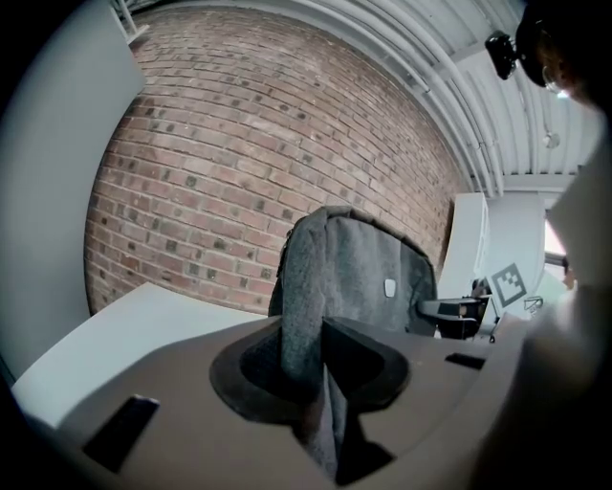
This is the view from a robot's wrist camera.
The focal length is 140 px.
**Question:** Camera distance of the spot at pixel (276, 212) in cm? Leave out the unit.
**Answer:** 51.6

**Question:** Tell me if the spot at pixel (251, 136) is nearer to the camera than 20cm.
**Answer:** Nope.

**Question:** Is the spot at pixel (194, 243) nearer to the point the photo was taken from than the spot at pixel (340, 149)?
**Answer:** Yep.

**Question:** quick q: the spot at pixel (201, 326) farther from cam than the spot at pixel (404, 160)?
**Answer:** Nope.

